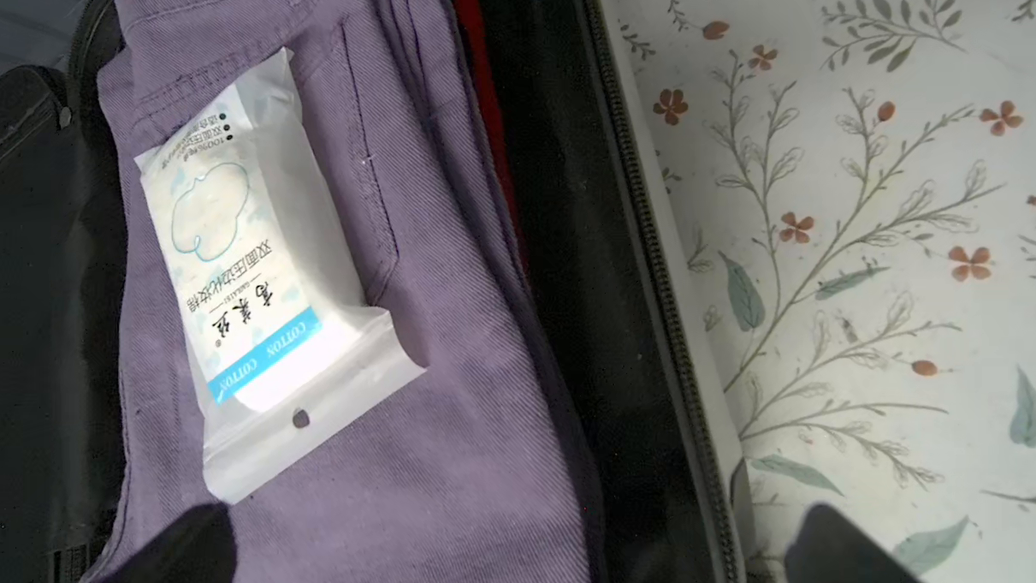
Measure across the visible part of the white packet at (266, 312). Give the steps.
Real size ~ 15.2 cm
Endpoints: (188, 124), (321, 443)
Apparent size = sqrt((321 - 188)**2 + (443 - 124)**2) = 346 px
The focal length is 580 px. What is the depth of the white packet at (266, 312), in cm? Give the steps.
Distance from the camera = focal length * real size / apparent size = 580 * 15.2 / 346 = 25.5 cm
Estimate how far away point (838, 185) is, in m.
0.251
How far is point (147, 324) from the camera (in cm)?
29.9
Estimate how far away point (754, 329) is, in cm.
26.0
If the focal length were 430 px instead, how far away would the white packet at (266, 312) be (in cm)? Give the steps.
Distance from the camera = focal length * real size / apparent size = 430 * 15.2 / 346 = 18.9 cm
